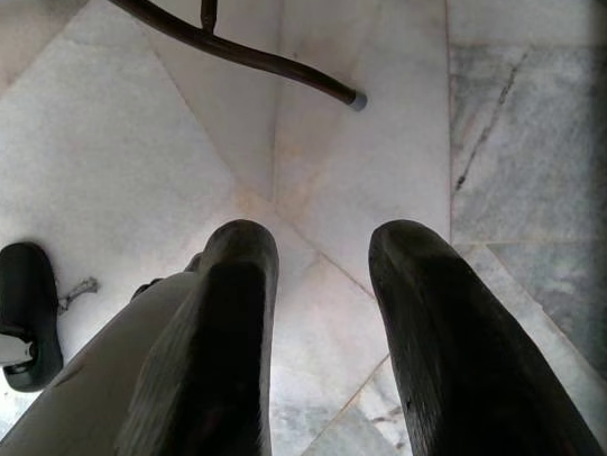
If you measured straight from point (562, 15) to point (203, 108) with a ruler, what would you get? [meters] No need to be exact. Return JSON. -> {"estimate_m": 0.52}
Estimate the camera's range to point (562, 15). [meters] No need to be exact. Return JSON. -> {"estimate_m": 0.63}
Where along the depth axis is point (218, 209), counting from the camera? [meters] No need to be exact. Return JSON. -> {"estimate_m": 0.62}
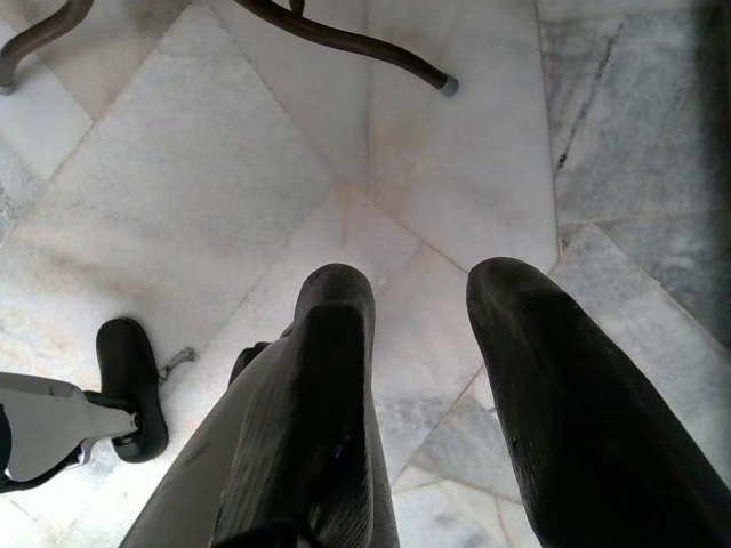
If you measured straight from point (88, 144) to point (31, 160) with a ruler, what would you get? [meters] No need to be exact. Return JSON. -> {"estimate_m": 0.08}
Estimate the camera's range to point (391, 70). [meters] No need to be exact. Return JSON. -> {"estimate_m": 0.63}
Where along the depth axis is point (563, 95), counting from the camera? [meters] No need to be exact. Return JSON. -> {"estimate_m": 0.64}
